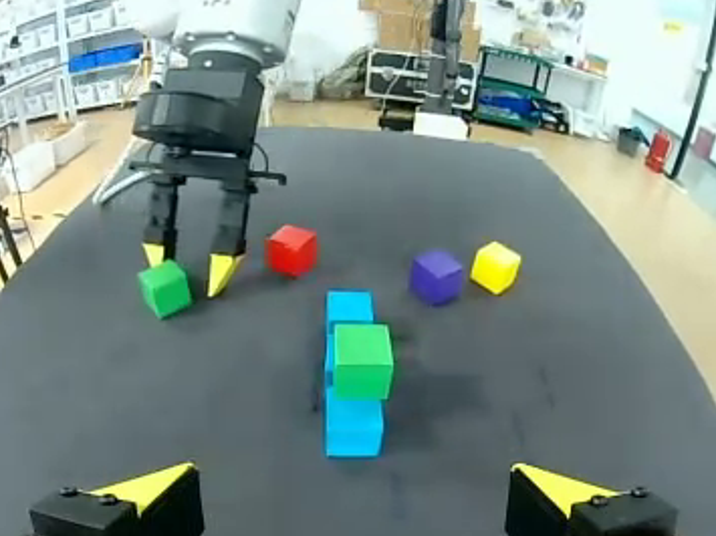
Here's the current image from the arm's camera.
Q1. For a two-finger grasp, how wide is the green cube located at x=364, y=347?
A1. 29 mm

Q2. Hey, how wide's the purple cube located at x=434, y=271?
(a) 22 mm
(b) 45 mm
(c) 11 mm
A2. b

Q3. Depth to the red cube located at x=291, y=246, please.
(a) 341 mm
(b) 159 mm
A3. a

